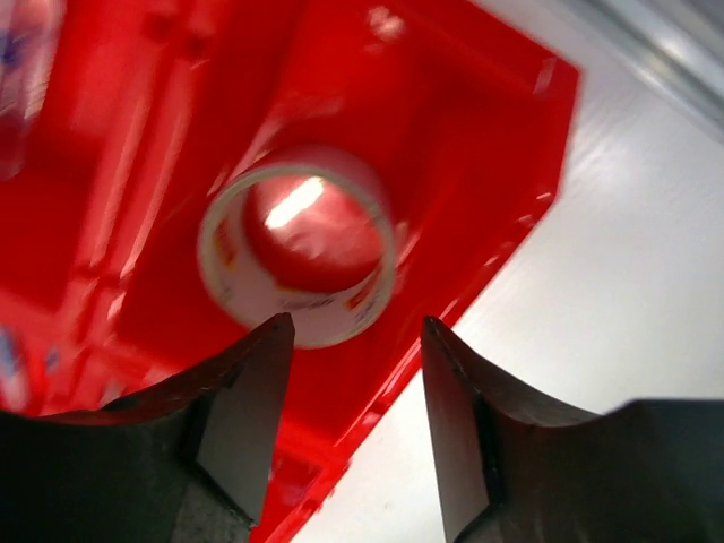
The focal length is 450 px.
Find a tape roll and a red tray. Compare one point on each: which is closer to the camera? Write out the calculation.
Tape roll: pixel (244, 289), depth: about 21.3 cm
Red tray: pixel (170, 91), depth: about 12.9 cm
Depths: 12.9 < 21.3
Closer to the camera: red tray
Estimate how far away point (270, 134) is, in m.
0.21
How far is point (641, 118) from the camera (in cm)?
20.1
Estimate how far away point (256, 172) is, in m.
0.18
